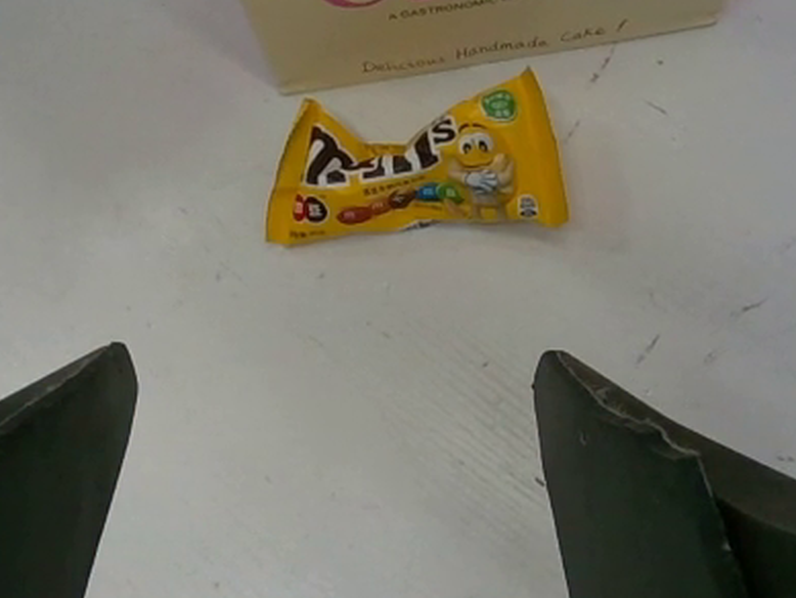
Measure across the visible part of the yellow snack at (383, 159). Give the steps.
True span: about 12.0 cm
Endpoints: (276, 166), (558, 148)
Span in the image = sqrt((558 - 276)^2 + (166 - 148)^2) = 283 px
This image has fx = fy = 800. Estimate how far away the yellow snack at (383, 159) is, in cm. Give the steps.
Depth = focal length * true span / span in the image = 800 * 12.0 / 283 = 33.9 cm
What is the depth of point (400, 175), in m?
0.331
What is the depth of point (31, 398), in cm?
11.6
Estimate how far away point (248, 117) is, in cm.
39.2
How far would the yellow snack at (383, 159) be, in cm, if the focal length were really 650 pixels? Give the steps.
Depth = focal length * true span / span in the image = 650 * 12.0 / 283 = 27.6 cm
